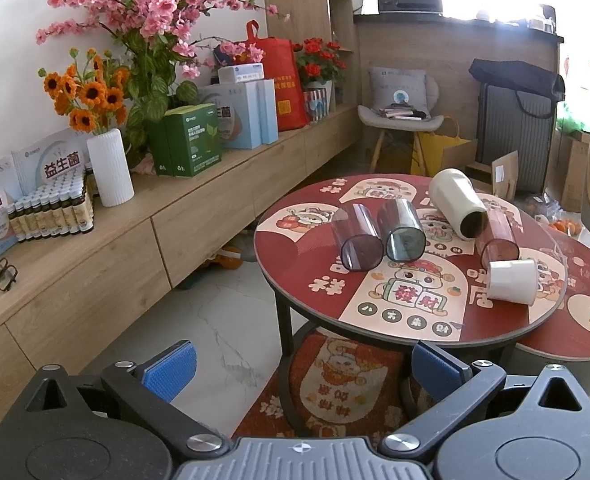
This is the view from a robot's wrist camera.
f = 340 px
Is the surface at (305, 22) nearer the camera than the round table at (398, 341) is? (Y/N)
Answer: N
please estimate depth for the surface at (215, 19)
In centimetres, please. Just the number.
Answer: 125.3
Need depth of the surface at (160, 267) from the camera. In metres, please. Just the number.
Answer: 0.827
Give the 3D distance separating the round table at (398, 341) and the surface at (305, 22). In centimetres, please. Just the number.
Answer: 179.4
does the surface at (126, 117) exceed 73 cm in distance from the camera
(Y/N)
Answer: Y
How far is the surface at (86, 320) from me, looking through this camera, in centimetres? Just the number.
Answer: 62.9
